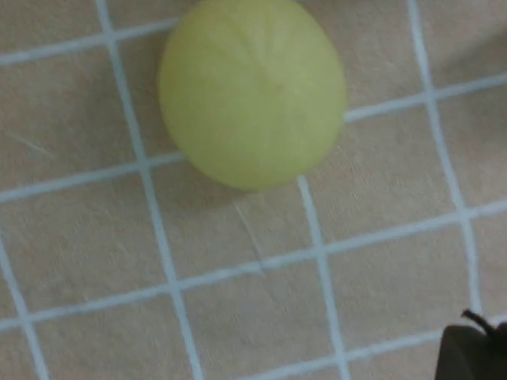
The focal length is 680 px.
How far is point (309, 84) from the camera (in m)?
0.18
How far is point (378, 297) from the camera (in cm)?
22.7
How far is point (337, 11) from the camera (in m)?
0.22
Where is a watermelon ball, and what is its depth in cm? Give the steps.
Position in the image: (251, 69)
Edge pixels: (198, 4), (303, 173)
Span in the image = sqrt((303 - 198)^2 + (173 - 4)^2) = 199 px
Physical span ≈ 5.6 cm
Distance from the camera = focal length * physical span / span in the image = 680 * 5.6 / 199 = 19.1 cm
